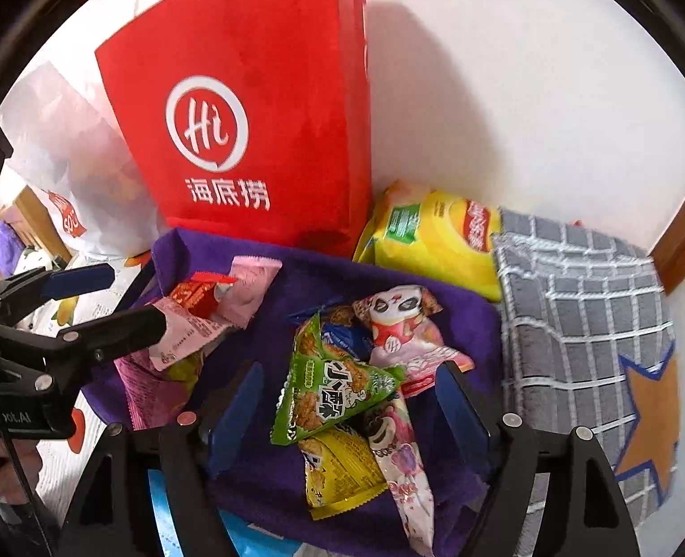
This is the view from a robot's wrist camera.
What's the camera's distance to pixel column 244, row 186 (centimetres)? 20.5
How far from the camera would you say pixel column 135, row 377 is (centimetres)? 14.1
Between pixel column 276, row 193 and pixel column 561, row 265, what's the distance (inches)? 10.4
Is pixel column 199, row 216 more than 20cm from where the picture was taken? Yep.
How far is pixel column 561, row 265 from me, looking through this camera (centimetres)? 20.0
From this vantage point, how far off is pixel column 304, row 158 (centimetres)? 17.1
